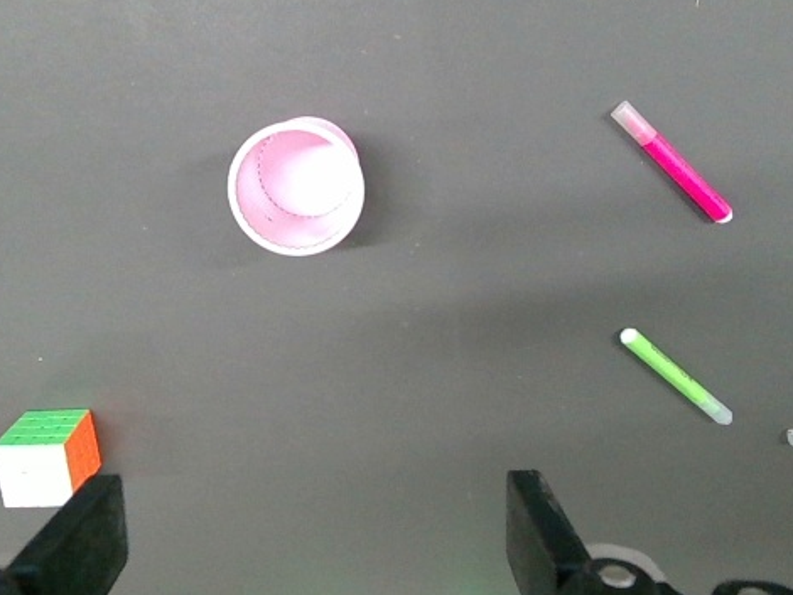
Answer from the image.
To reach the cup near <296, 187>, the hand has to go left.
Only counting the approach direction, the cup near <296, 187> is forward of the fingertip plane by 37 cm.
